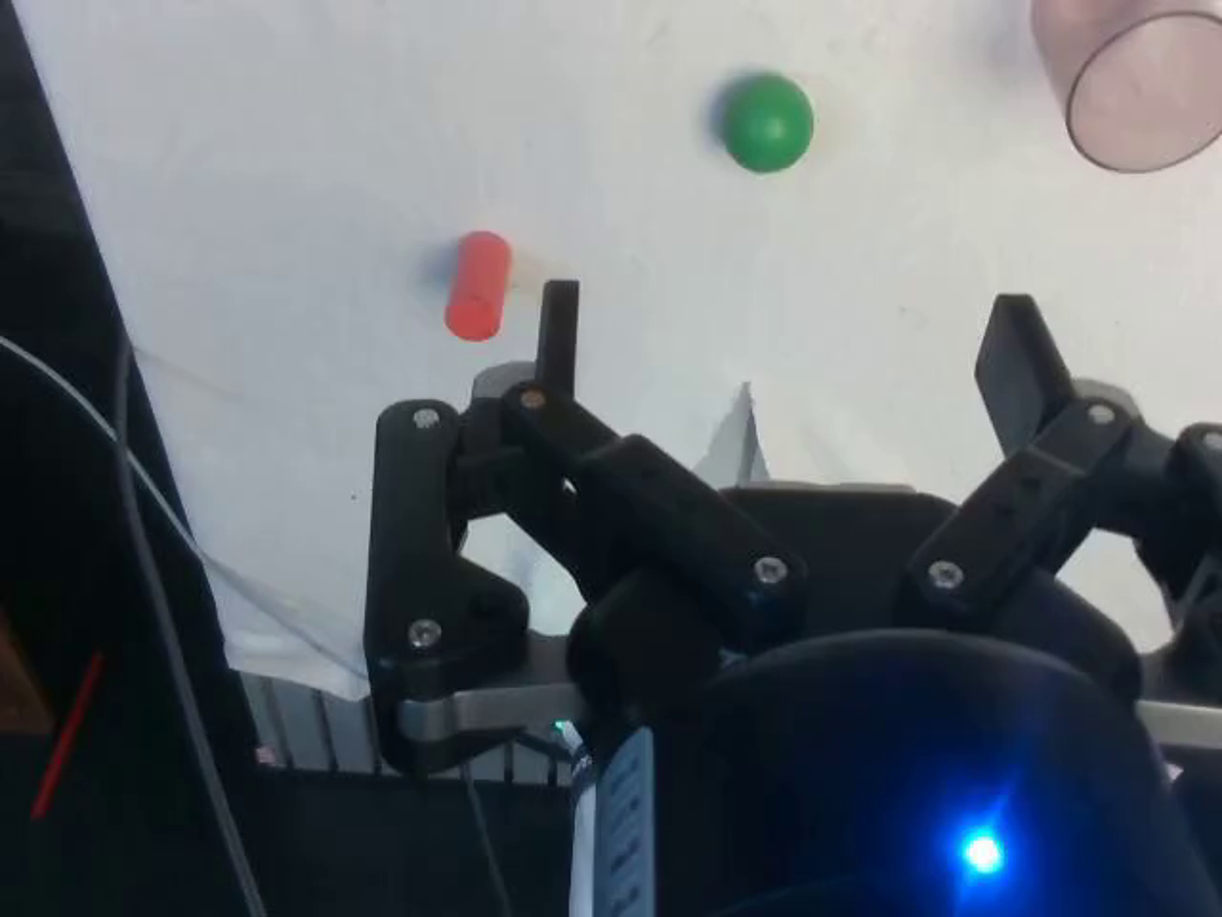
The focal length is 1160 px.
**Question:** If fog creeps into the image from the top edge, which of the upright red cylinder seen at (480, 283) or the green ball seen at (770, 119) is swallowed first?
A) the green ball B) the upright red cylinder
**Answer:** A) the green ball

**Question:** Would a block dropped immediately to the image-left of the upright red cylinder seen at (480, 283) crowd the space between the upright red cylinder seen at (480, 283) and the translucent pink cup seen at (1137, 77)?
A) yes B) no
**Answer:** B) no

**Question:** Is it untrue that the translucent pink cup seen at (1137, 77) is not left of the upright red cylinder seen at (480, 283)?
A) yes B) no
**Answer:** B) no

